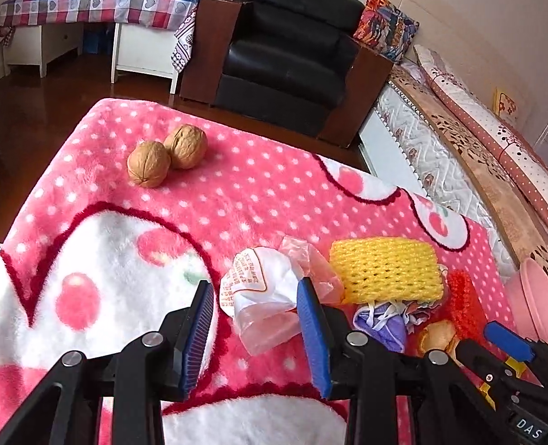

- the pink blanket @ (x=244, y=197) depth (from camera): 22.0 centimetres
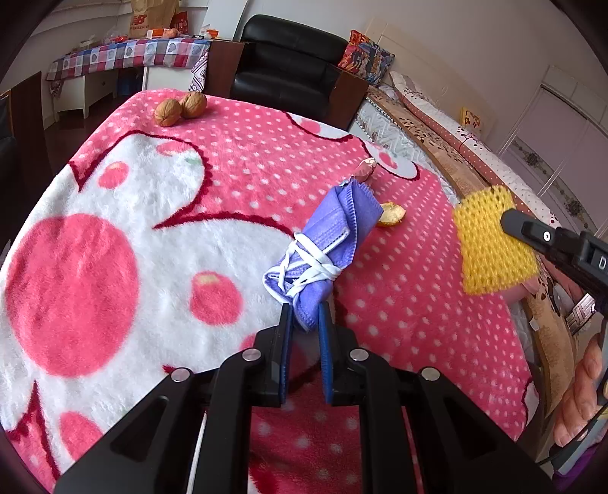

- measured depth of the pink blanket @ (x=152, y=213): 13.4 centimetres
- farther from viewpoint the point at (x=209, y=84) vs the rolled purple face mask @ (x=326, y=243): the point at (x=209, y=84)
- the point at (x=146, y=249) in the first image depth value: 16.1 centimetres
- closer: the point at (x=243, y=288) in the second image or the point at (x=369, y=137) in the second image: the point at (x=243, y=288) in the second image
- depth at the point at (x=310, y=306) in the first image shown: 10.2 centimetres
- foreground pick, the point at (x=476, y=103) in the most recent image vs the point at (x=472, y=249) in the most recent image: the point at (x=472, y=249) in the most recent image
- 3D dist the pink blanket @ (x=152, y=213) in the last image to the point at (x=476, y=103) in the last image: 279.7 centimetres
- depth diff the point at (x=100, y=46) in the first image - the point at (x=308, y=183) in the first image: 107.3 centimetres
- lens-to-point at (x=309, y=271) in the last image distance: 12.9 centimetres
